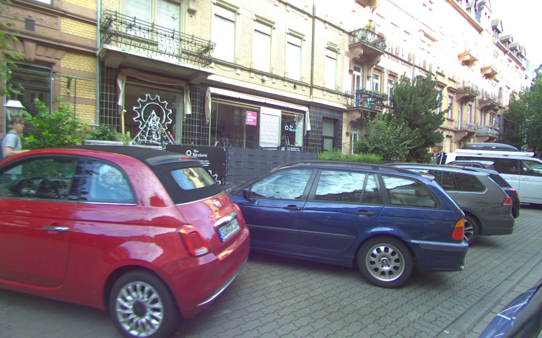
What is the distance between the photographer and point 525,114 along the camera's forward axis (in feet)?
120

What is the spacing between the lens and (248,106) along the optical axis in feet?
45.2

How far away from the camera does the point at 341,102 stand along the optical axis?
58.7ft

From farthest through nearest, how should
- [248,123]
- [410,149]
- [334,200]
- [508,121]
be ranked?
[508,121]
[410,149]
[248,123]
[334,200]

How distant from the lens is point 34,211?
8.34 ft

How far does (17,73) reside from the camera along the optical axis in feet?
27.4

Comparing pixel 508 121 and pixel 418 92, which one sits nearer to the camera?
pixel 418 92

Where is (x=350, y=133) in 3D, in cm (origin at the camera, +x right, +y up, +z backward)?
(486, 210, -1866)

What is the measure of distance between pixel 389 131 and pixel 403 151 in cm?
131

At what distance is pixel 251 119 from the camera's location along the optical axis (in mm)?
14072

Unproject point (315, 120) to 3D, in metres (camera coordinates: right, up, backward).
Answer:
(2.46, 2.52, -16.50)

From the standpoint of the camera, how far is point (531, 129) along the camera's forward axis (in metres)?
36.1

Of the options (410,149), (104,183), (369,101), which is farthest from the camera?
(369,101)

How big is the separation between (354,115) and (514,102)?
29849 mm

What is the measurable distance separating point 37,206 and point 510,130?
173 ft

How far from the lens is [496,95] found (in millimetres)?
33794

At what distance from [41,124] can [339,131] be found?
15.0m

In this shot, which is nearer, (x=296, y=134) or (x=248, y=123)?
(x=248, y=123)

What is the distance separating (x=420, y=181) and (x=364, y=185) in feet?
2.15

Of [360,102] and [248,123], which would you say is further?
[360,102]

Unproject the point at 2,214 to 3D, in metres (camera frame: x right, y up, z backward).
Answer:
(-2.35, -0.38, -2.61)

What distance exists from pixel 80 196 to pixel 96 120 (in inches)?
339

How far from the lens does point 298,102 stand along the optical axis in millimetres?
15779
